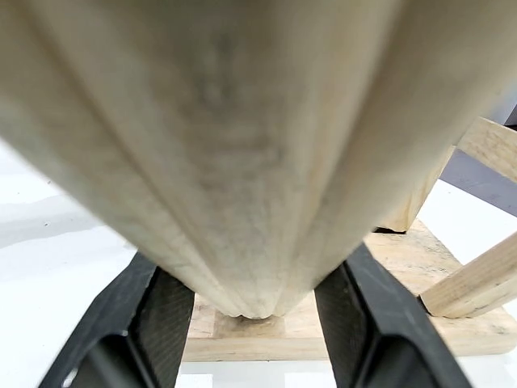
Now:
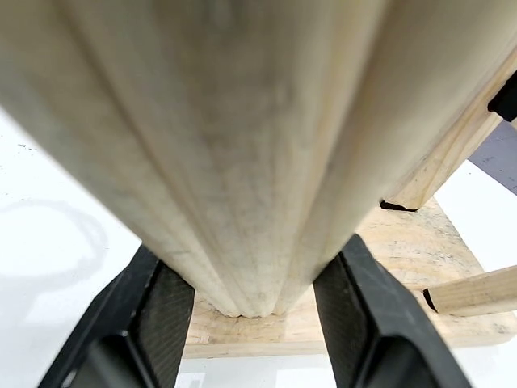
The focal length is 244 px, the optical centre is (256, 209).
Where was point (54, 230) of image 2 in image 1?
[110, 249]
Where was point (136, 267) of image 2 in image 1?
on the gripper
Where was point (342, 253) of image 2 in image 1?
on the gripper
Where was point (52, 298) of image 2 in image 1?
hidden
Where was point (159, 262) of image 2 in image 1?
on the gripper
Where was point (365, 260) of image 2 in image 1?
on the gripper
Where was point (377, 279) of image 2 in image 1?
on the gripper
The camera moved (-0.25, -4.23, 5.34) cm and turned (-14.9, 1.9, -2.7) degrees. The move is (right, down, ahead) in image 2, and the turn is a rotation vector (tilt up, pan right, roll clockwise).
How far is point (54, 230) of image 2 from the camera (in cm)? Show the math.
In image 1: (110, 249)
Lens distortion: small
Without the rotation = (110, 249) rotated by (14.9, -1.9, 2.7) degrees = (99, 178)
Shift in y = 178 - 230 = -52 px
Pixels from centre = 178 - 209 = -31 px
Depth = (focal length * move down - pixels from centre * move ahead) / shift = (244 * (-4.23) - (-31) * 5.34) / (-52) = (-1032.12 - (-165.54)) / (-52) = -866.58 / (-52) = 16.7 cm
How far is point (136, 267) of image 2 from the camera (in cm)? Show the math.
In image 1: it moves with the camera, so can't triangulate
Estimated depth: about 6.5 cm
